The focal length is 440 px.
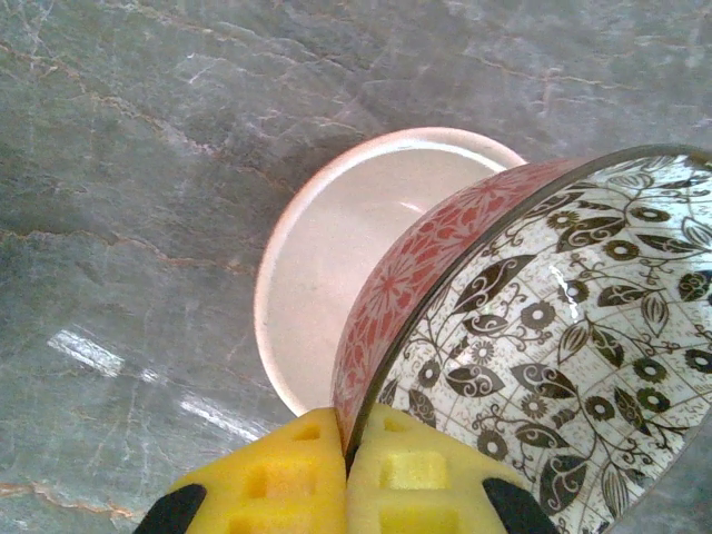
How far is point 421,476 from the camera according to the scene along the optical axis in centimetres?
7.2

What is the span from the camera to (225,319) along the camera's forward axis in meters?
0.193

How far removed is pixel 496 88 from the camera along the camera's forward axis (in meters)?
0.196

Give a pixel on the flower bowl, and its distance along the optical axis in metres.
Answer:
(557, 367), 0.144 metres

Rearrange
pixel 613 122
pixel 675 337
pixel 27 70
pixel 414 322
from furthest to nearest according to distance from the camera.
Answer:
pixel 613 122 → pixel 27 70 → pixel 675 337 → pixel 414 322

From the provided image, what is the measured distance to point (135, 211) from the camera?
0.565 ft

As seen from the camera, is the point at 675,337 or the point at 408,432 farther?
the point at 675,337

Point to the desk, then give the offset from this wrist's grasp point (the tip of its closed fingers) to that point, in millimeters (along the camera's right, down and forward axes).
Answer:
(135, 167), offset (-84, -74, 74)

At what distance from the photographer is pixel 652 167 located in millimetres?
94

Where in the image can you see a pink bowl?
(324, 279)

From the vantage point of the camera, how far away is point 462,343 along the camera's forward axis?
0.461 ft

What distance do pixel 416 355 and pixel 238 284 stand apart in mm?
92

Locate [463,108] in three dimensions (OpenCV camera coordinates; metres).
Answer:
(0.050, -0.071, 0.195)

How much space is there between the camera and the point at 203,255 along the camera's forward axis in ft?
0.601

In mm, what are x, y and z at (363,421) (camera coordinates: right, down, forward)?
(2, 26, 74)

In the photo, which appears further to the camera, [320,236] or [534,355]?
[320,236]

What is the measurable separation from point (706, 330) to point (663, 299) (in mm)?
13

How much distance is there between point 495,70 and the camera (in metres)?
0.194

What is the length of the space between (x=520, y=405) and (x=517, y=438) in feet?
0.034

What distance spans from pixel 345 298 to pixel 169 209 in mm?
82
